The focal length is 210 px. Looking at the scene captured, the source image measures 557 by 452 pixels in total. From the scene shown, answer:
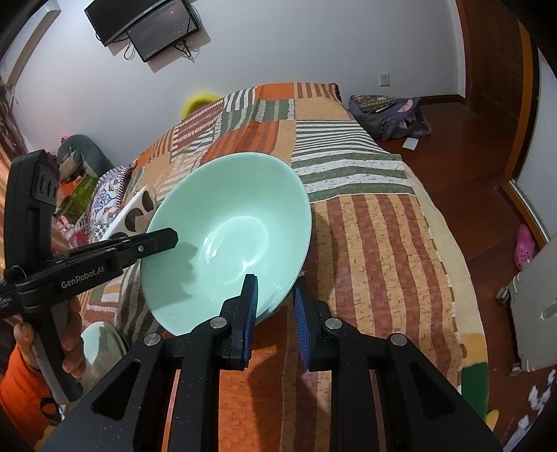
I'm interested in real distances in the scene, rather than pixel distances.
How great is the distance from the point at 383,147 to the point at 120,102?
174.7 centimetres

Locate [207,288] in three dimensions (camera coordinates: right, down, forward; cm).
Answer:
(-5.2, 4.6, 16.4)

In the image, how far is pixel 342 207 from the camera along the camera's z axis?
0.601 ft

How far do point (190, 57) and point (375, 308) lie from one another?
1462 mm

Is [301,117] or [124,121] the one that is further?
[124,121]

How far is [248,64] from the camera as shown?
1008 millimetres

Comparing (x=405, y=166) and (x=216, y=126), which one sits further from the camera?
(x=216, y=126)

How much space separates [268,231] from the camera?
166 mm

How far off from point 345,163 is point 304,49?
1.27 m

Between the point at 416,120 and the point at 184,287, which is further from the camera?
the point at 416,120

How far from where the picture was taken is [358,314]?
4.93 inches

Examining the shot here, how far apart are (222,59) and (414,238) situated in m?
1.38

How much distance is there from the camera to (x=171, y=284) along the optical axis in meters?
0.16

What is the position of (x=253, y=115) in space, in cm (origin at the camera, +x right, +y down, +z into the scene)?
(-4.4, -26.4, 44.3)

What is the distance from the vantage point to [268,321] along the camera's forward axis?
139 mm

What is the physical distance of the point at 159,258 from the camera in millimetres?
167

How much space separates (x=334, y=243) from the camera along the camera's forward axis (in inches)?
6.49

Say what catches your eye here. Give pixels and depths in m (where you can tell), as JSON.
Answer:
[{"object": "backpack", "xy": [390, 115], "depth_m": 0.943}, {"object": "mint green bowl", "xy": [226, 236], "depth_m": 0.183}, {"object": "pale green dish", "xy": [101, 342]}, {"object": "pink shoe", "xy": [524, 247]}]
